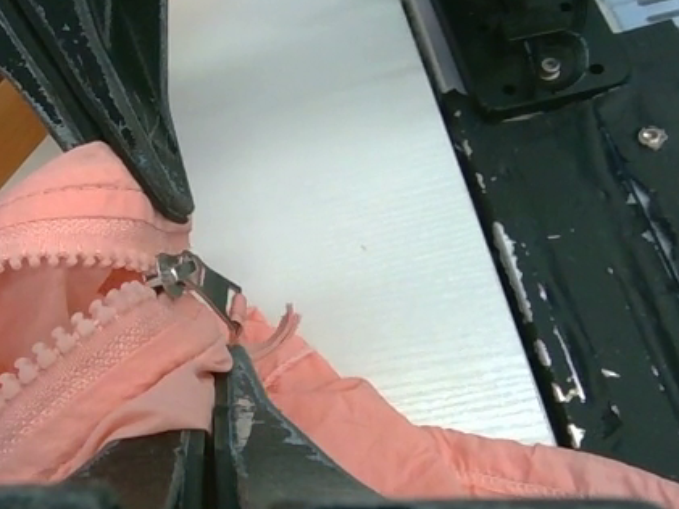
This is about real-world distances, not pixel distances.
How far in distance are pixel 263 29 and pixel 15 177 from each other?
157mm

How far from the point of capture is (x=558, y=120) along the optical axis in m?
0.343

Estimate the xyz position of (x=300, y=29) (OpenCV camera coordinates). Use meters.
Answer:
(-0.022, -0.122, 0.381)

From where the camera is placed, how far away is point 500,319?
30.4cm

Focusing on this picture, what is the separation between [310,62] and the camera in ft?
1.218

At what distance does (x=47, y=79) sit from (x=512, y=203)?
238 mm

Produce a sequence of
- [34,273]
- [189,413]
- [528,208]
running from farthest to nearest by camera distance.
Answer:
[528,208] > [34,273] > [189,413]

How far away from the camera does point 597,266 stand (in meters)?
0.311

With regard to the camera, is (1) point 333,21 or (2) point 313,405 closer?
(2) point 313,405

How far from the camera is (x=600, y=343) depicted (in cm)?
29.7

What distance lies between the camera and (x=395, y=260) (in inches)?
12.54

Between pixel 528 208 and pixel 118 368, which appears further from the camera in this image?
pixel 528 208

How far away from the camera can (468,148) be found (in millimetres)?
341

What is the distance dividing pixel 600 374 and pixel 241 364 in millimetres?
204

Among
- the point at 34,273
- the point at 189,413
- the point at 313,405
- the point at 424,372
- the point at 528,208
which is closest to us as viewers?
the point at 189,413

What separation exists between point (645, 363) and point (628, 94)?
12.7 cm

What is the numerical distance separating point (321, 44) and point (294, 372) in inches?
7.38

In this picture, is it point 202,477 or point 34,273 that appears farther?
point 34,273

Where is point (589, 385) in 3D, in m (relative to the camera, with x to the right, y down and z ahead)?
(0.096, 0.052, 0.290)

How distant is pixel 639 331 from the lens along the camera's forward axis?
0.979 ft

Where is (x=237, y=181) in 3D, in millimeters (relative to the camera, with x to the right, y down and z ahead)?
(-51, -36, 341)

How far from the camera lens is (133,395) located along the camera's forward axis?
0.104 metres
